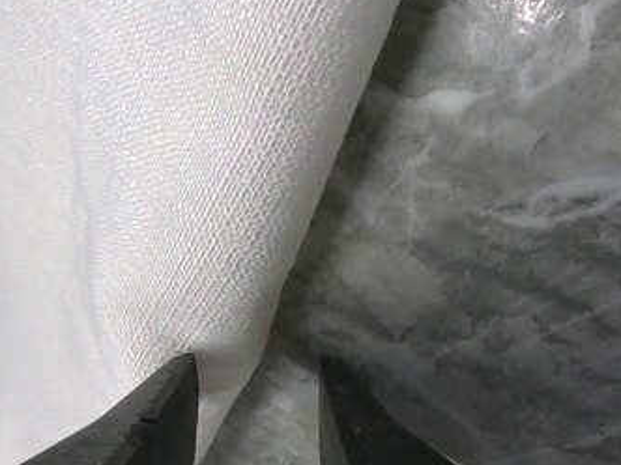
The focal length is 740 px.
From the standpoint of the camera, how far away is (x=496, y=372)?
12.4 centimetres

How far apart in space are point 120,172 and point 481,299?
7.0cm

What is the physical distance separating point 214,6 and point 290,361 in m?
0.08

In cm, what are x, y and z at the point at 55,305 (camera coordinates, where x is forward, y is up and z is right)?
(18.7, -1.9, -6.6)

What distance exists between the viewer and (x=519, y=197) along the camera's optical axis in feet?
0.35

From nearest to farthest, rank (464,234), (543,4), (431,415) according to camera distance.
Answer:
(543,4), (464,234), (431,415)

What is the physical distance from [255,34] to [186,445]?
0.08m

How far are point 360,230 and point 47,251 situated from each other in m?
0.09

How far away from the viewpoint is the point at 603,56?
9.2 cm

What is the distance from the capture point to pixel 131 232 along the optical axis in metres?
0.14

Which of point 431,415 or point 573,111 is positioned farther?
point 431,415

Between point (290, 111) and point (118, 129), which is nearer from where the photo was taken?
point (290, 111)

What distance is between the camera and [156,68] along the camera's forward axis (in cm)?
12.2

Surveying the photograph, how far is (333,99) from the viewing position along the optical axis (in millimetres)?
109

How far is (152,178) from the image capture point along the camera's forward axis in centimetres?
13.2

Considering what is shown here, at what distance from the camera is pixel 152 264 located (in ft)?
0.46

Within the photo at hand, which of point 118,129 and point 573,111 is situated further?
point 118,129

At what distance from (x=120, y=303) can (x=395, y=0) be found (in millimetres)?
85

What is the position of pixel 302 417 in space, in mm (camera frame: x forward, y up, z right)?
(162, -41, -2)

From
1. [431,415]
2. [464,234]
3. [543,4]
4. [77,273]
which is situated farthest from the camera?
[77,273]

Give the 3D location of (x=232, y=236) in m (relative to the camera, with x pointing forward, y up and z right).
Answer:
(0.125, -0.001, -0.013)

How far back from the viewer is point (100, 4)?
126 millimetres

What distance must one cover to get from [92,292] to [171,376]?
4.5 cm
